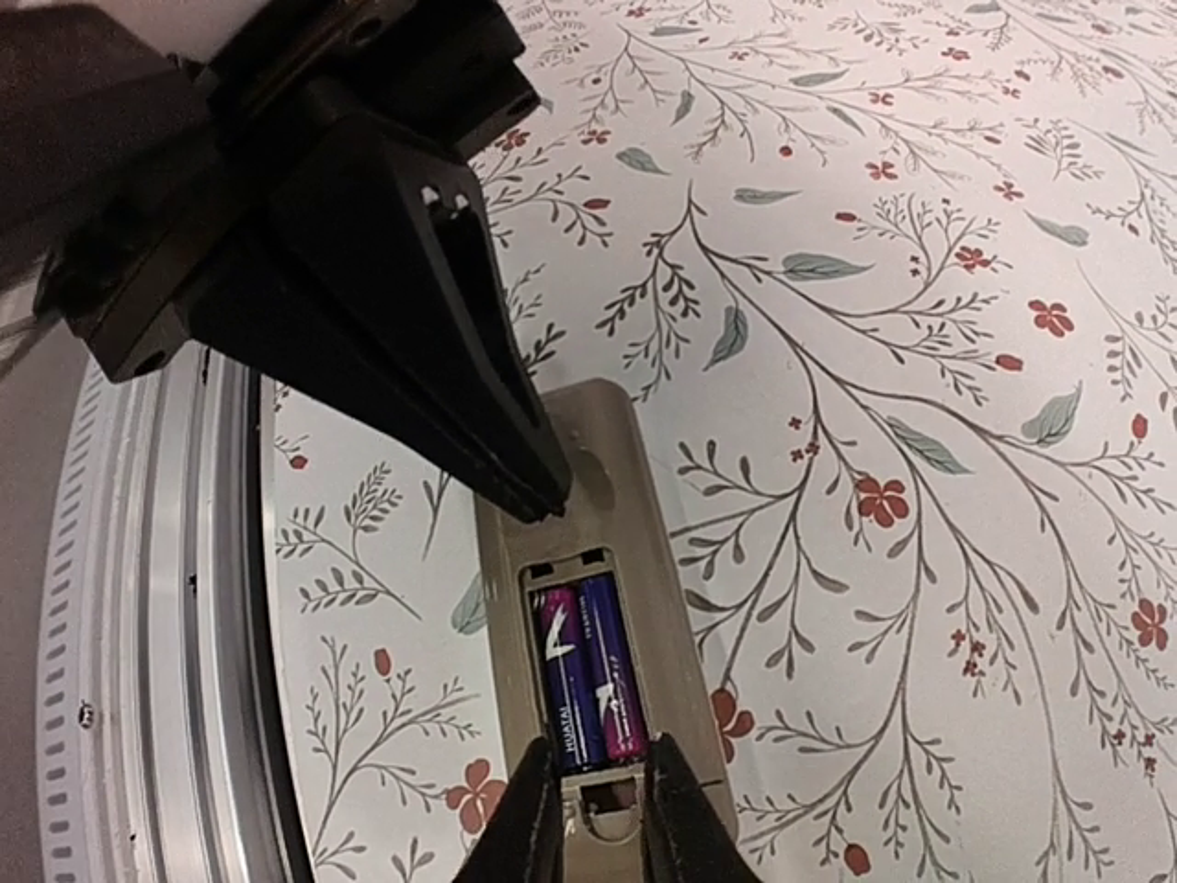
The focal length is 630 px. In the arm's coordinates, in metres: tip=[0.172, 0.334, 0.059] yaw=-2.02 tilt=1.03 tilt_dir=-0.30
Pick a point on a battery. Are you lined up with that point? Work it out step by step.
Battery: pixel (611, 663)
Where the gripper would land if lowered straight down: (651, 767)
Gap right in the image: about -0.005 m
Gap up in the image: about 0.023 m
Image right, in the arm's axes = (cos(yaw), sin(yaw)) = (cos(-2.02), sin(-2.02)) = (-0.434, -0.901)
Image up, in the arm's axes = (-sin(yaw), cos(yaw)) = (0.901, -0.434)
Move = gap right * image right + gap up * image up = -0.005 * (-0.434, -0.901) + 0.023 * (0.901, -0.434) = (0.023, -0.005) m
Goal = tip + move = (0.172, 0.334) + (0.023, -0.005) = (0.195, 0.329) m
Distance to move = sqrt(0.023^2 + (-0.005)^2) = 0.024 m
Lined up (within 0.02 m)? 0.024 >= 0.02, so no
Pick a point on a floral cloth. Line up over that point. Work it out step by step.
Floral cloth: pixel (859, 240)
Where the gripper would land if lowered straight down: (651, 767)
Gap right in the image: about 0.088 m
Gap up in the image: about 0.162 m
Image right, in the arm's axes = (cos(yaw), sin(yaw)) = (cos(-2.02), sin(-2.02)) = (-0.434, -0.901)
Image up, in the arm's axes = (-sin(yaw), cos(yaw)) = (0.901, -0.434)
Move = gap right * image right + gap up * image up = 0.088 * (-0.434, -0.901) + 0.162 * (0.901, -0.434) = (0.108, -0.150) m
Goal = tip + move = (0.172, 0.334) + (0.108, -0.150) = (0.280, 0.184) m
Distance to move = sqrt(0.108^2 + (-0.150)^2) = 0.185 m
Lined up to begin with (within 0.02 m)? 0.185 >= 0.02, so no
